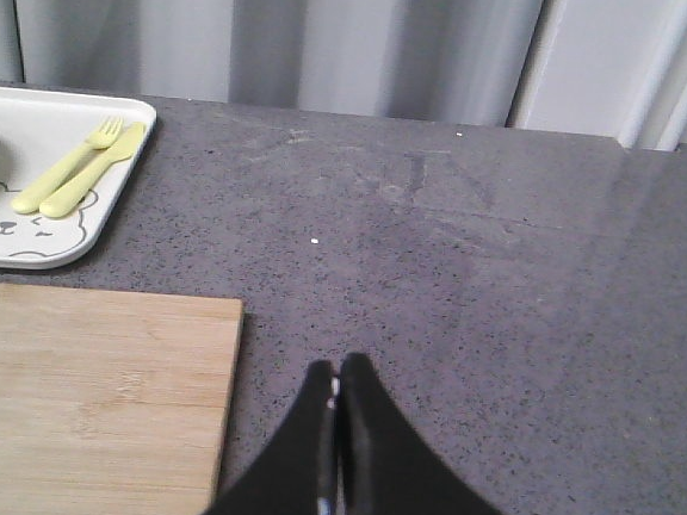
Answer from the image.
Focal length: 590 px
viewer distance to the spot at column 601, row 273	18.7 inches
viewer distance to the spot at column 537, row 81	25.5 inches
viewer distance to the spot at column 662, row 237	20.8 inches
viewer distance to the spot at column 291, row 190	20.5 inches
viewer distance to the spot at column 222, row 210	19.0 inches
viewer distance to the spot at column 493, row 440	13.3 inches
